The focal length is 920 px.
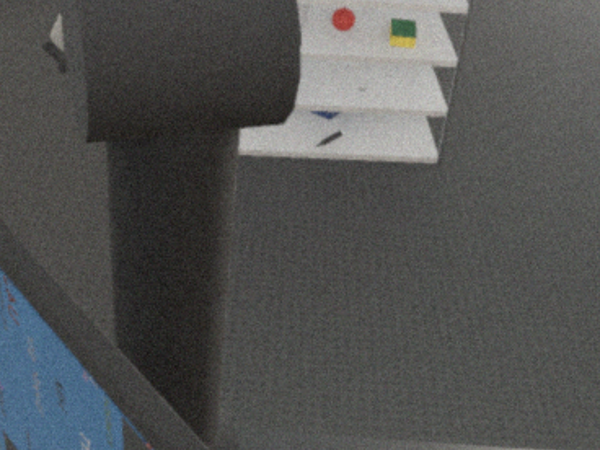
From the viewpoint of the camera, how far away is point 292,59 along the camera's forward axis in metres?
0.398

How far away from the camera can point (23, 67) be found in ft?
8.834

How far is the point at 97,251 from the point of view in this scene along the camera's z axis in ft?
6.667

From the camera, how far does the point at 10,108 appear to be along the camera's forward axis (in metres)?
2.500

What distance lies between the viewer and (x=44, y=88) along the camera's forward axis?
2602mm

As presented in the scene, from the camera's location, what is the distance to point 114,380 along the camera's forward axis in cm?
24.8

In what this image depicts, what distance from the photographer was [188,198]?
439 mm
